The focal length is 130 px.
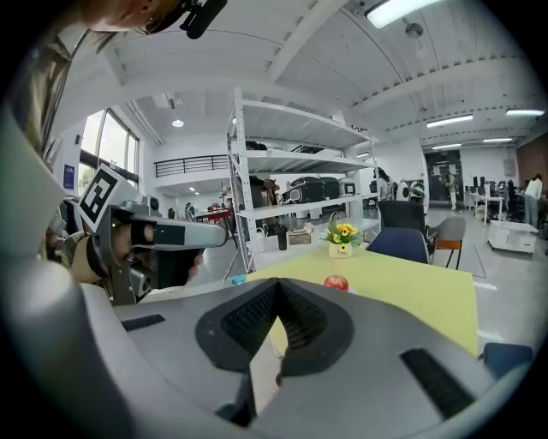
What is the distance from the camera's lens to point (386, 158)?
155.73 inches

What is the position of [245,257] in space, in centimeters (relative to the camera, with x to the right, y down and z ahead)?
(-38.2, 49.4, 147.3)

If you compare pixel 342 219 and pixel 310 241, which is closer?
pixel 310 241

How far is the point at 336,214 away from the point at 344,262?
6.635 ft

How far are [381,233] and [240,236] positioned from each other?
1350 mm

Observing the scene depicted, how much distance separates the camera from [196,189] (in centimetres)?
630.1

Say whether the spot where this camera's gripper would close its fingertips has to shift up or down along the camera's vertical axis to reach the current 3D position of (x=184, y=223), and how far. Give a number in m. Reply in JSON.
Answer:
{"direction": "up", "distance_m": 0.045}

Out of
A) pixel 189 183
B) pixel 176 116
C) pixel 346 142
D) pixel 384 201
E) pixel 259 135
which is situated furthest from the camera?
pixel 189 183

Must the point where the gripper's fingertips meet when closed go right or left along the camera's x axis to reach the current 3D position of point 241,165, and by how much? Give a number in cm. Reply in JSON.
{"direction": "left", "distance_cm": 23.6}

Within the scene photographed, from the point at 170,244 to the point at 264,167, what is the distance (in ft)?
4.273

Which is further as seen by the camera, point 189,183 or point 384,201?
point 189,183

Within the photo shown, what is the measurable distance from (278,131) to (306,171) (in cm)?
66.1

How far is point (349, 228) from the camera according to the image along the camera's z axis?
24.29 inches

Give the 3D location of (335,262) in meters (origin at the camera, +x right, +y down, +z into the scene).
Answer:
(0.287, 0.233, 0.594)

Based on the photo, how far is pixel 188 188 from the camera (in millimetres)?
6112

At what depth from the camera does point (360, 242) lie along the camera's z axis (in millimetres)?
601

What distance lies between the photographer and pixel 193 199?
20.989 feet

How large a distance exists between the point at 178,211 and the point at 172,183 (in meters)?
1.536

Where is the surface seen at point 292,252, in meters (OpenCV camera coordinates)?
(0.124, 0.304, 1.050)

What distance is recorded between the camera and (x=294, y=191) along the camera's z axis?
1231 mm

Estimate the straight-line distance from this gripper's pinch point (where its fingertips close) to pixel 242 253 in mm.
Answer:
1473

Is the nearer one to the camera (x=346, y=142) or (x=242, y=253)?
(x=242, y=253)

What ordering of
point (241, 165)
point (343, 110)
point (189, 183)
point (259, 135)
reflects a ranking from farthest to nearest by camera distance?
point (189, 183) > point (343, 110) > point (259, 135) > point (241, 165)

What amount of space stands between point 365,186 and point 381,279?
5.909 metres

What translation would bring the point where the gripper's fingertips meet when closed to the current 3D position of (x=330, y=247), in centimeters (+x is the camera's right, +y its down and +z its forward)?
(29.6, 11.9, 56.6)

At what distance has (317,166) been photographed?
1.532m

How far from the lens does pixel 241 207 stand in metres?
1.502
